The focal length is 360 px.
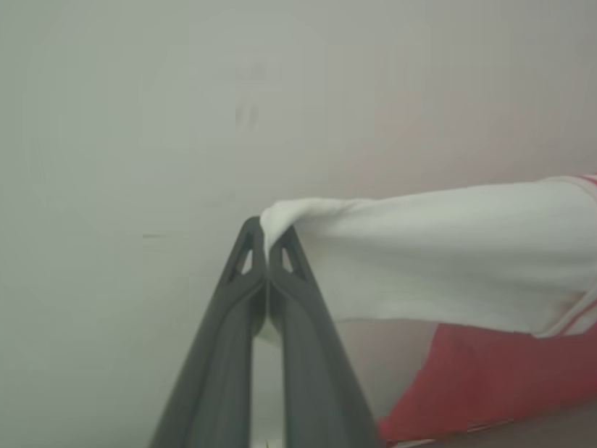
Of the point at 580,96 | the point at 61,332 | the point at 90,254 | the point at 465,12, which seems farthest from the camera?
the point at 61,332

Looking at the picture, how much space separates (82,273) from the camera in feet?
1.175

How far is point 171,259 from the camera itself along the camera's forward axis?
0.350 metres

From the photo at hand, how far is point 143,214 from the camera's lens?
0.320 metres

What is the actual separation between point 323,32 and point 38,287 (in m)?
0.379

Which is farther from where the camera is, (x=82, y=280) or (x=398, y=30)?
(x=82, y=280)

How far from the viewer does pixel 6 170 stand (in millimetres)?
291

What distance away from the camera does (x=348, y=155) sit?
30.9 cm

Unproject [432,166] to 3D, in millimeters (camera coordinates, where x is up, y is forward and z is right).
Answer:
(52, 320, 119)

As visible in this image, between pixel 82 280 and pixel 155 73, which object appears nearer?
pixel 155 73

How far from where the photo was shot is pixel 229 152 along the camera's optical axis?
29.8 centimetres

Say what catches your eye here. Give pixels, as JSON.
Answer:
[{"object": "garment", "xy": [455, 256]}]

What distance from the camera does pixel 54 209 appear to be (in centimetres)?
31.4

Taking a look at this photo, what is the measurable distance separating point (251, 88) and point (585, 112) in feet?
0.946

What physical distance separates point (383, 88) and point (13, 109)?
301 millimetres

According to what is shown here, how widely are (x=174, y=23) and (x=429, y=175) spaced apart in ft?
0.806

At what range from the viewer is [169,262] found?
35.3cm

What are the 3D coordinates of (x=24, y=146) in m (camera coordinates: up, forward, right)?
(0.065, 0.281, -0.231)
